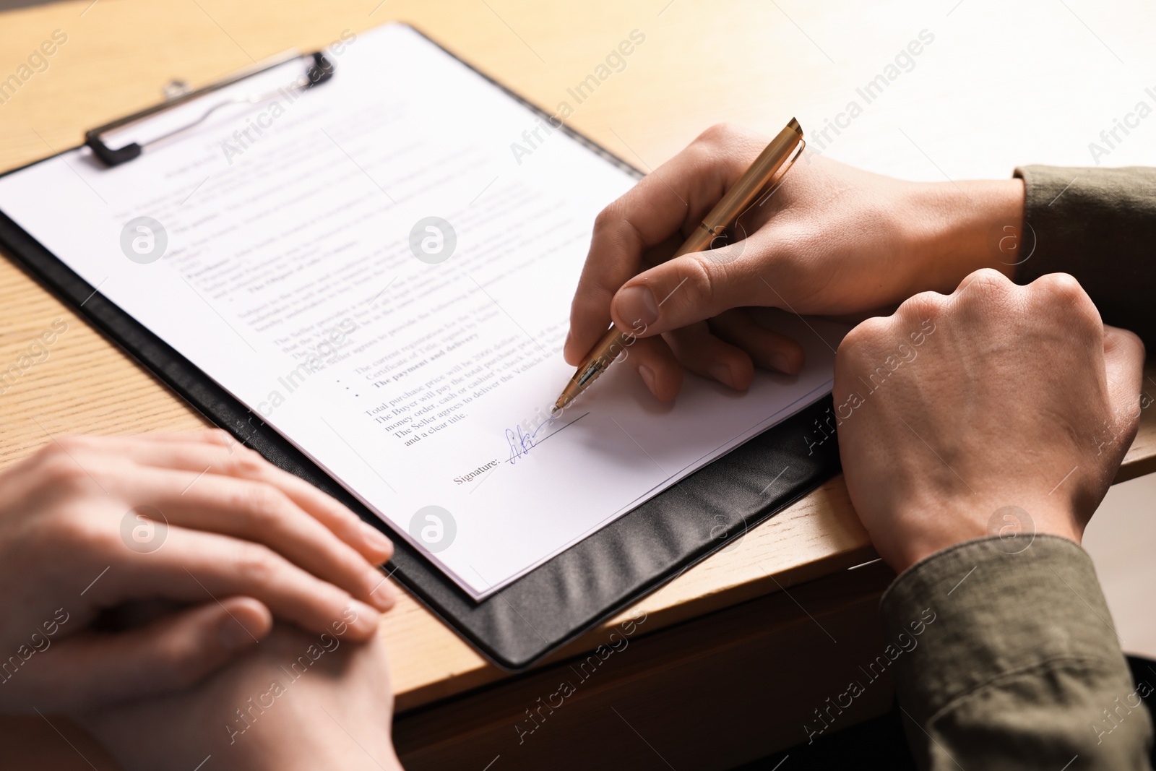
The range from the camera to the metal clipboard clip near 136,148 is 536 mm.
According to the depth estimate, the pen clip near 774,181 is 460 mm from the camera.
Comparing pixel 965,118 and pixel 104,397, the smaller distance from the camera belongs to pixel 104,397.
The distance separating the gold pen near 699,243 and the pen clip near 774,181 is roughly 42 mm.
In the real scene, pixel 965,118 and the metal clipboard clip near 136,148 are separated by 377 mm, point to point.
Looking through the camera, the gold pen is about 444 mm away.
